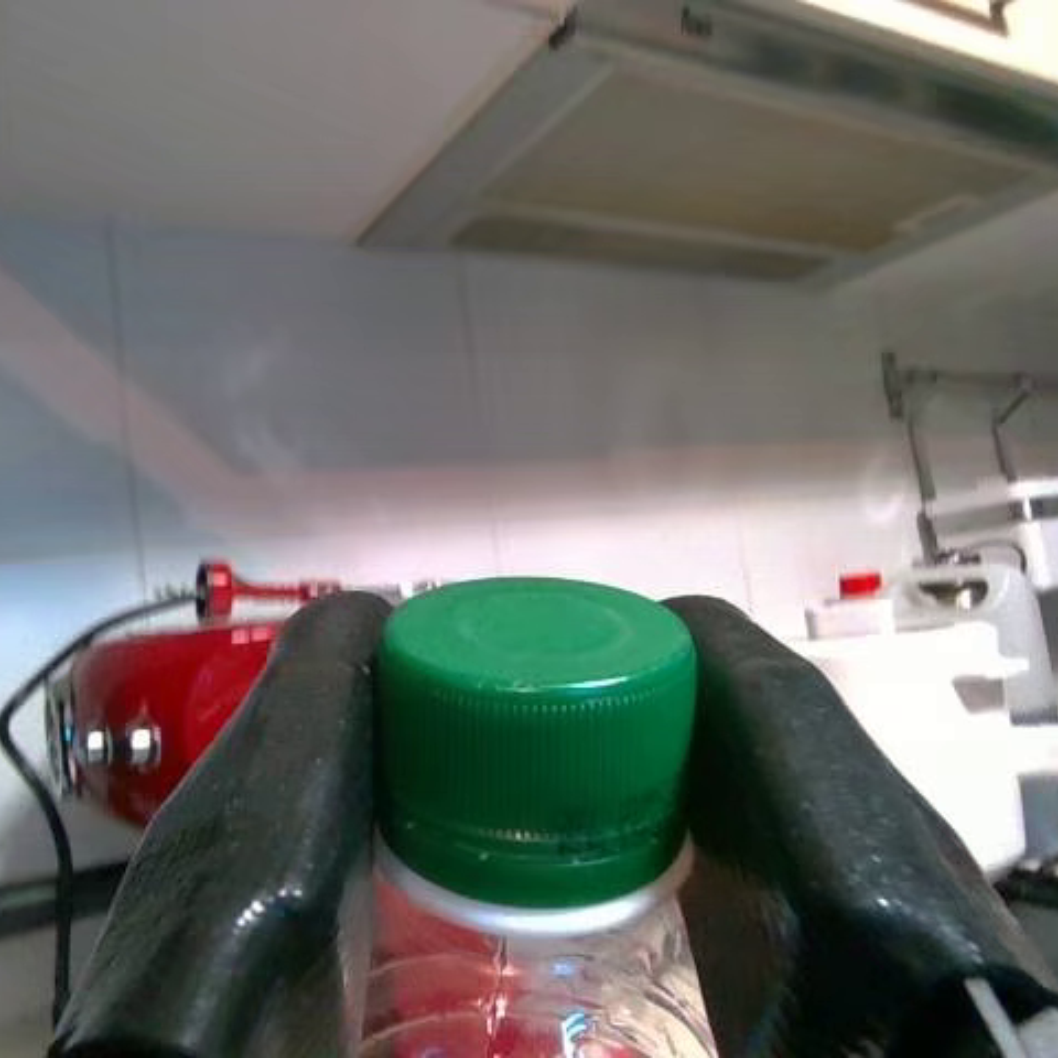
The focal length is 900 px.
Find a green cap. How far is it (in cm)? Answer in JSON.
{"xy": [534, 695], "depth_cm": 6.5}
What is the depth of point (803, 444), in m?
0.953
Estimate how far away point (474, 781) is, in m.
0.068
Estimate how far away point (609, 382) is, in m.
0.835
